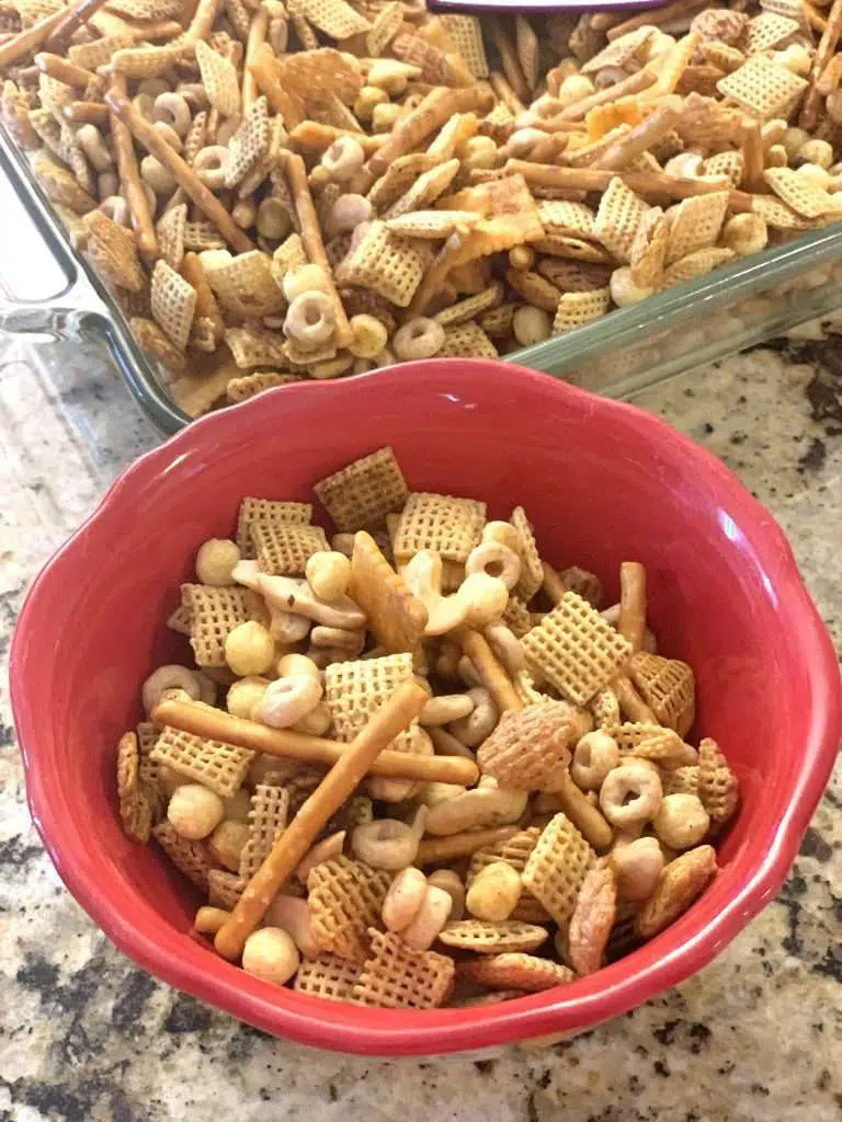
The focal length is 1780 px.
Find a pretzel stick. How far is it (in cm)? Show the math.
Position in the image: (308, 746)
Opposite edges: (157, 714), (476, 780)
Apparent size = √((476 − 157)² + (780 − 714)²) = 326 px
Real size ≈ 7.0 cm
Depth = focal length × real size ÷ apparent size = 1780 × 7.0 ÷ 326 = 38.2 cm
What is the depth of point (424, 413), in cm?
42.9
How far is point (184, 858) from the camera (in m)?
0.386
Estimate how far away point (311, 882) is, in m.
0.366
